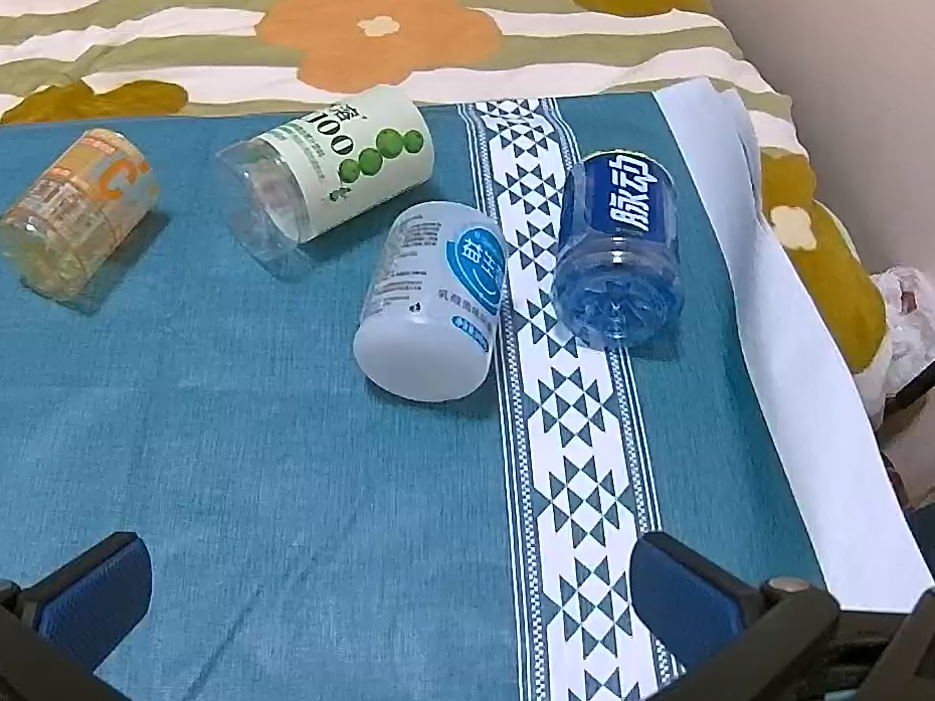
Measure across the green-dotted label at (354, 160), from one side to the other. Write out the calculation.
Actual span ≈ 5.9 cm
Opposite edges: (330, 104), (373, 205)
Apparent span = √((373 − 330)² + (205 − 104)²) = 110 px
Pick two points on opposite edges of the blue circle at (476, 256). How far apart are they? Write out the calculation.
Actual span ≈ 3.1 cm
Opposite edges: (460, 234), (501, 291)
Apparent span = √((501 − 460)² + (291 − 234)²) = 70 px
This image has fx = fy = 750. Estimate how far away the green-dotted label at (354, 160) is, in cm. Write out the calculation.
Distance = focal length × actual span / apparent span = 750 × 5.9 / 110 = 40.2 cm
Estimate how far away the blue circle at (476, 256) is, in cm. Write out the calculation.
Distance = focal length × actual span / apparent span = 750 × 3.1 / 70 = 33.2 cm
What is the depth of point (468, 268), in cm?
32.2
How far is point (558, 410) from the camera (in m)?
0.352
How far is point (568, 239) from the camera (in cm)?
35.5
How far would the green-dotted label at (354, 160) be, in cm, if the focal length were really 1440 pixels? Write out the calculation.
Distance = focal length × actual span / apparent span = 1440 × 5.9 / 110 = 77.2 cm
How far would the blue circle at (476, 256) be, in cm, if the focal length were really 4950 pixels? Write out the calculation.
Distance = focal length × actual span / apparent span = 4950 × 3.1 / 70 = 219.2 cm
